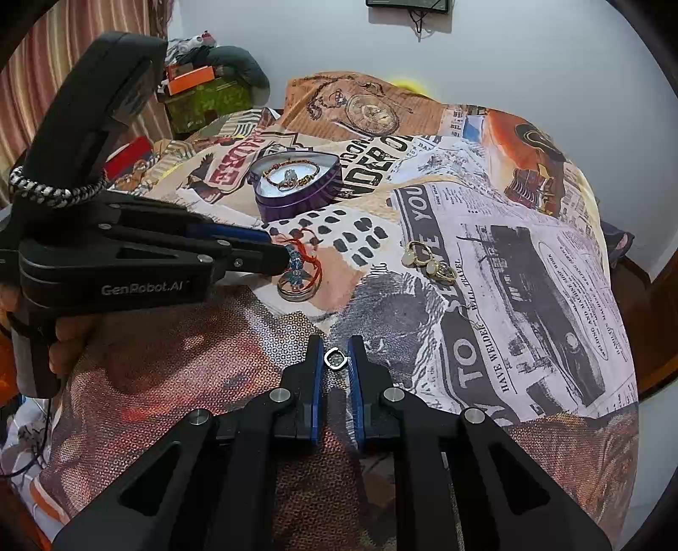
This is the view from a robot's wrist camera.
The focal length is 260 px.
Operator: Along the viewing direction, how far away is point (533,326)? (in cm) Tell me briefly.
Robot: Point (533,326) is at a depth of 13.8cm.
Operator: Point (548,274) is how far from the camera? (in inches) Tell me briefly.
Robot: From the lens, point (548,274) is about 6.7in away.
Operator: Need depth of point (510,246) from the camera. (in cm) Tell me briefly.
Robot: The camera is separated from point (510,246) by 18.8cm.
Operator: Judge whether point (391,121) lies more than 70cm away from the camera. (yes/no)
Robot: no
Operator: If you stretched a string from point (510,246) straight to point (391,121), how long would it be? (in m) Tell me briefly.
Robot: distance from point (510,246) to point (391,121) is roughly 0.468m
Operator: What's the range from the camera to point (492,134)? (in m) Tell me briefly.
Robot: The camera is separated from point (492,134) by 0.482m.
